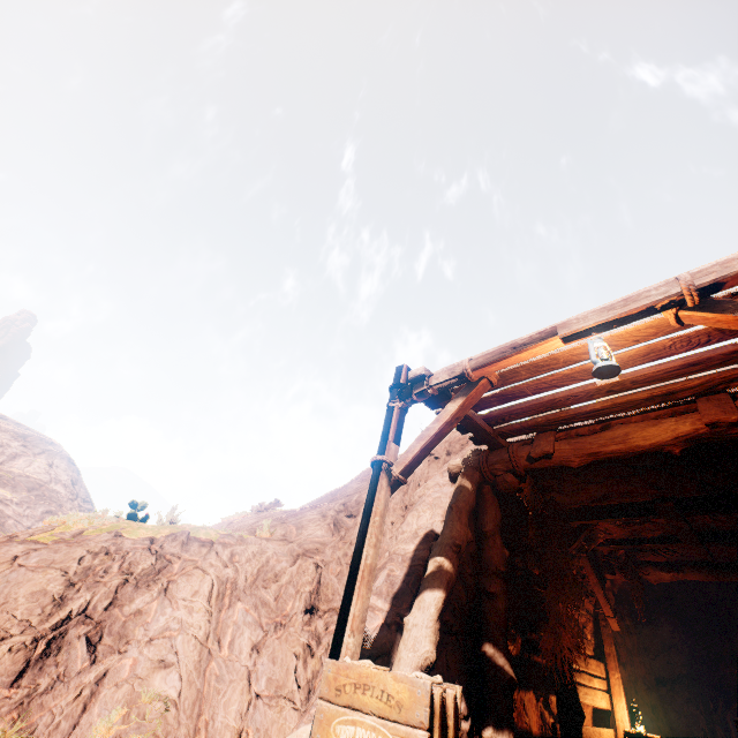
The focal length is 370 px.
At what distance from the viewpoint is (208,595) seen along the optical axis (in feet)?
16.4

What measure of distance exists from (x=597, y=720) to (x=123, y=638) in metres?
9.36

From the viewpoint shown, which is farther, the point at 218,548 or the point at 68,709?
the point at 218,548

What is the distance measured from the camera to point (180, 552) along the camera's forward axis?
5.48m

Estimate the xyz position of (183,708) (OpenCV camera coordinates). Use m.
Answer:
(-1.83, 3.36, 3.65)

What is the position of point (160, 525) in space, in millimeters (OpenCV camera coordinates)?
(-3470, 2605, 6152)

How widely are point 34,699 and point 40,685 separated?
0.12 meters

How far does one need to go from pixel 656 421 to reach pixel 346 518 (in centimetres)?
595

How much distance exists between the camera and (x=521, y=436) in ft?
21.5

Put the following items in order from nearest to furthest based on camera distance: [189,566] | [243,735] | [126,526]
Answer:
[243,735]
[189,566]
[126,526]

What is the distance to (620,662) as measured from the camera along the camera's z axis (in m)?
9.27

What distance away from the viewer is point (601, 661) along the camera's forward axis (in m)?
8.05

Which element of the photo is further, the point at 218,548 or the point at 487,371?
the point at 218,548

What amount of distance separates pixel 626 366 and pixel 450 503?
3.22m

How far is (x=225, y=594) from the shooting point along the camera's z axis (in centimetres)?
515

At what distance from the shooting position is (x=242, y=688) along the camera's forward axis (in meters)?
4.21

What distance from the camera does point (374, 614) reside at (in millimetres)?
4820

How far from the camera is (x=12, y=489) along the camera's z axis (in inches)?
1902

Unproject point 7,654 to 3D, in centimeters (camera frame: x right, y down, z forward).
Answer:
(-330, 260, 337)

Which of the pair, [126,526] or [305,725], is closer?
[305,725]

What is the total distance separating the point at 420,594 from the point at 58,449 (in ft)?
284

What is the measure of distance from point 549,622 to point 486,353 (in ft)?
16.4

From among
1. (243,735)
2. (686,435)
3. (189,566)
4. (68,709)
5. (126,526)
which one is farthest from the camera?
(126,526)
